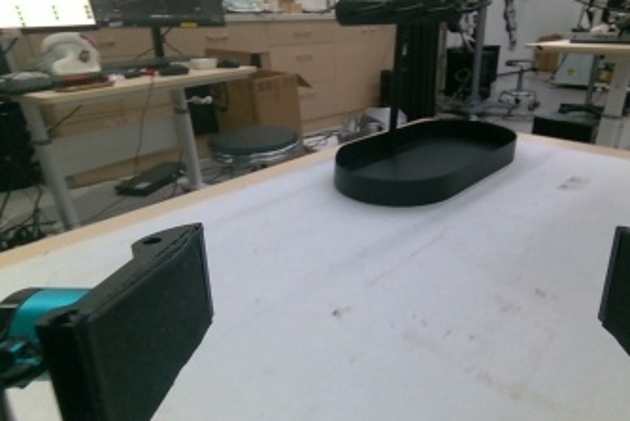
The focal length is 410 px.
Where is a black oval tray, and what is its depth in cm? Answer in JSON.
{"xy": [406, 185], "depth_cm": 41.8}
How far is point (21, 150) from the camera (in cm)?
201.8
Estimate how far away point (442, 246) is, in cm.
35.7
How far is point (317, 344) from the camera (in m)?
0.253
